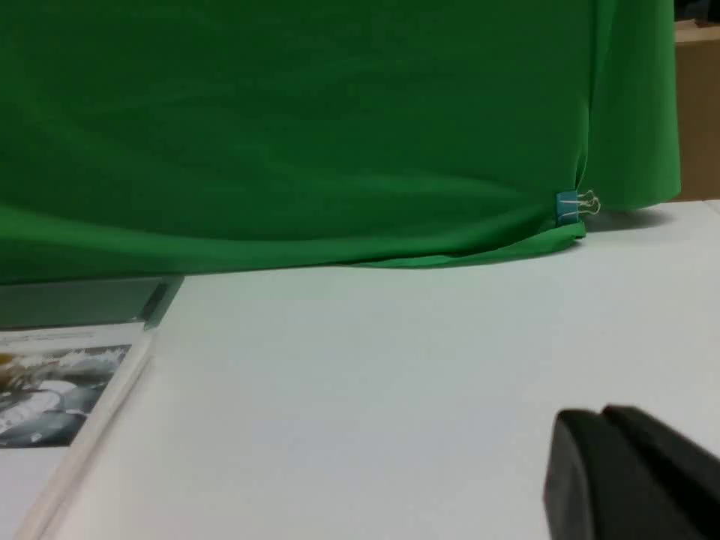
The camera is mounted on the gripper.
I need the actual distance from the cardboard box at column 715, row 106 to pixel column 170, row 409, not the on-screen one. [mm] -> approximately 543 mm
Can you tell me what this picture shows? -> A green cloth with a binder clip on its lower edge hangs behind a mostly bare white surface, with part of a printed picture at the left and a dark gripper tip at the lower right.
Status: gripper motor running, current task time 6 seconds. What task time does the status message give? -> 6 seconds
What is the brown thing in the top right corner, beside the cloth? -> A cardboard box
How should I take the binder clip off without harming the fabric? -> Squeeze its handles, then lift away
